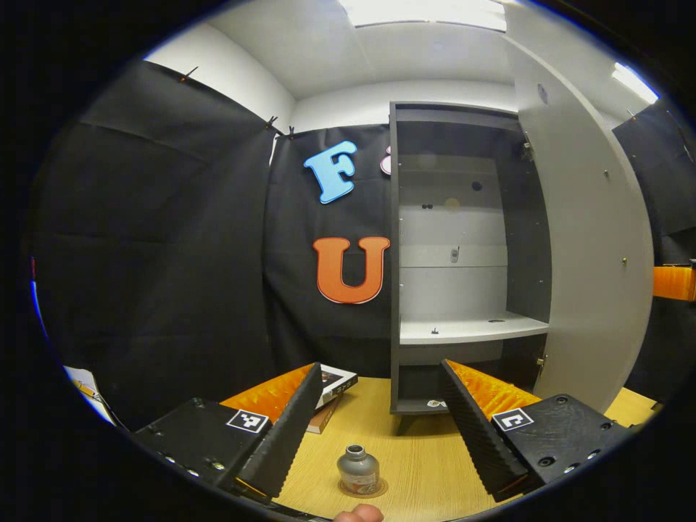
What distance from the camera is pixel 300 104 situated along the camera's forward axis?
4.592ft

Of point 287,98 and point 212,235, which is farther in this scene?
point 287,98

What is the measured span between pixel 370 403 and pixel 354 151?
3.691ft

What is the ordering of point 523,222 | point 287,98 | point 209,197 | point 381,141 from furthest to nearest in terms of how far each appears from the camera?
point 287,98, point 381,141, point 209,197, point 523,222

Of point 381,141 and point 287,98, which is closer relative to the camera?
point 381,141

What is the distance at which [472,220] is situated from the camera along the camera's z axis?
62.9 cm

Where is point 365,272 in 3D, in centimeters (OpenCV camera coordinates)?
(6.5, 5.1, 85.9)

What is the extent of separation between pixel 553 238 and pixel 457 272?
31.9 cm

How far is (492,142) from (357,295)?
0.75m

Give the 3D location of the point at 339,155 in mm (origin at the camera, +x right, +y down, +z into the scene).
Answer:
(-54, -546, 965)

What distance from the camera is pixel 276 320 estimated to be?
3.107ft

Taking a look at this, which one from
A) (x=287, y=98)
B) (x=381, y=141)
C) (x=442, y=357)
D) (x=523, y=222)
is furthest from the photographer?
(x=287, y=98)

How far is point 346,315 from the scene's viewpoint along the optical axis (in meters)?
0.85

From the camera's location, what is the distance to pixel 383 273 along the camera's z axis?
838 mm

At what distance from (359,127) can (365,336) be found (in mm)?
1065

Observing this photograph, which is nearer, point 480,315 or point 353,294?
point 480,315

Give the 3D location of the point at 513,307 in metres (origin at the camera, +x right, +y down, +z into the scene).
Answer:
(0.468, 0.153, 0.529)

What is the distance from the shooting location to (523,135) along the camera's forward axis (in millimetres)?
381

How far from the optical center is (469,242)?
62.4 cm

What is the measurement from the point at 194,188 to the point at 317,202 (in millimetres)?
524

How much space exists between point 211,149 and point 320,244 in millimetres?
658

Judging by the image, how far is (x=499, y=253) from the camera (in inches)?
23.42

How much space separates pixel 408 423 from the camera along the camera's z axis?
463mm
